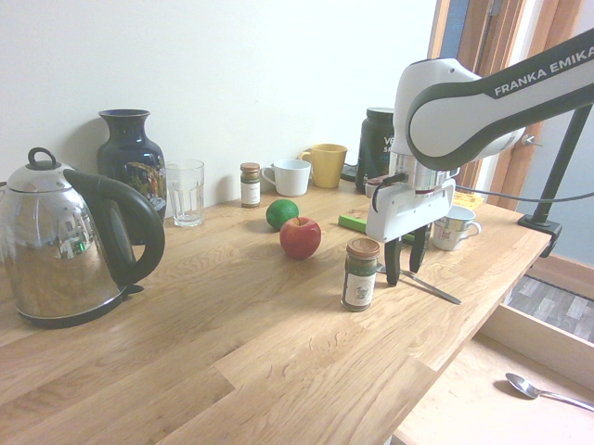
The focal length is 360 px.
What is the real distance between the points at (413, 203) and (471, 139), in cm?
19.2
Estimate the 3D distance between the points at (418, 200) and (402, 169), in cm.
6.4
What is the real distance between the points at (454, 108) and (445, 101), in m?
0.014
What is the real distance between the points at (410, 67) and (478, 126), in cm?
17.7
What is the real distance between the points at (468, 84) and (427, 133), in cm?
6.2
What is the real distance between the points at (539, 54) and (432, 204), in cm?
29.4
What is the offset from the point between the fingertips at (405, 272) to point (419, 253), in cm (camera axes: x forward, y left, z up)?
0.7, -2.7, 3.2
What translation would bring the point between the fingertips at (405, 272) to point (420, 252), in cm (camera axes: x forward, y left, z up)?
0.4, -2.9, 3.4
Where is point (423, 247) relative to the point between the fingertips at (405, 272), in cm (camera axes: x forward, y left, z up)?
-0.3, -3.2, 4.5
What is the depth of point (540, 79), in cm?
34.0
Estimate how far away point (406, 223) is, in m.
0.571
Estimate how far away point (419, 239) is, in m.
0.648
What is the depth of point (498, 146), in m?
0.449
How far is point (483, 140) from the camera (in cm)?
38.7
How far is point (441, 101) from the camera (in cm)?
40.0
